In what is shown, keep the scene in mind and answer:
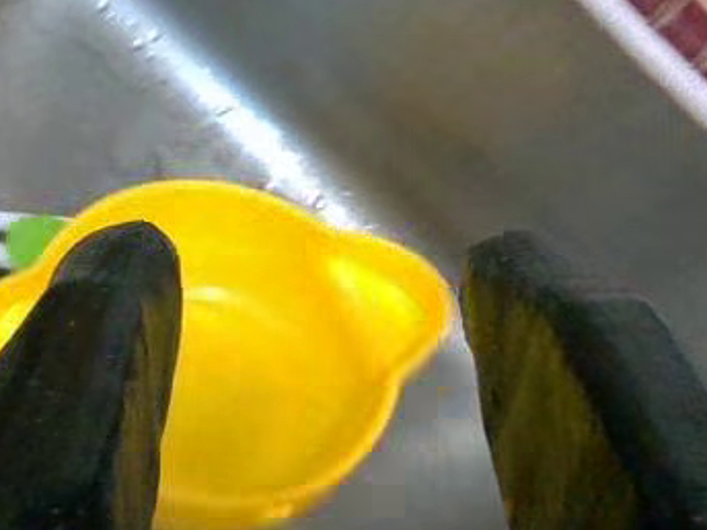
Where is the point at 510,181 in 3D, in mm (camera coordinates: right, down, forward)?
(52, -28, 286)

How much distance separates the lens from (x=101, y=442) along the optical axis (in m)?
0.061

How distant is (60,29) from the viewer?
0.302 metres

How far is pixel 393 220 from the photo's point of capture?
314 mm

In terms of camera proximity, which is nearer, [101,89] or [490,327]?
[490,327]

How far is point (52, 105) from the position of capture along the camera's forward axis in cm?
29.1

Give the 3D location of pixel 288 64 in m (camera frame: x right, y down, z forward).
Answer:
(-0.024, -0.073, 0.296)

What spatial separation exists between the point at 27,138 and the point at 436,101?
14.4 centimetres

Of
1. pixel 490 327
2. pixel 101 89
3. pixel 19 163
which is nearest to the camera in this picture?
pixel 490 327

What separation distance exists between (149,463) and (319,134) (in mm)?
244

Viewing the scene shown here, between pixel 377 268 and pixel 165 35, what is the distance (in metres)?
0.131

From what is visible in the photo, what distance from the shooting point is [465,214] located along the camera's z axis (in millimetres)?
299

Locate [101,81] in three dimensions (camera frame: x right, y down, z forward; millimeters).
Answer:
(-98, -71, 306)

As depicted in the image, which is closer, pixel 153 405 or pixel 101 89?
pixel 153 405

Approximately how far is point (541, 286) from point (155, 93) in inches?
10.11

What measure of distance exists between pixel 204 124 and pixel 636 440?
0.888ft

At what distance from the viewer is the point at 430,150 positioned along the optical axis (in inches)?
11.47

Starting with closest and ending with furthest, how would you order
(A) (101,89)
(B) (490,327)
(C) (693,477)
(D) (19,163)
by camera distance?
1. (C) (693,477)
2. (B) (490,327)
3. (D) (19,163)
4. (A) (101,89)

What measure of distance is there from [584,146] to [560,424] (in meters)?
0.208

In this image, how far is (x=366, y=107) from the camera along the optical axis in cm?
29.3

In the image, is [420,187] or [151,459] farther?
[420,187]

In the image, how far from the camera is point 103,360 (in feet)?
0.221

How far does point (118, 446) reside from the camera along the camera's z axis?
0.062 metres
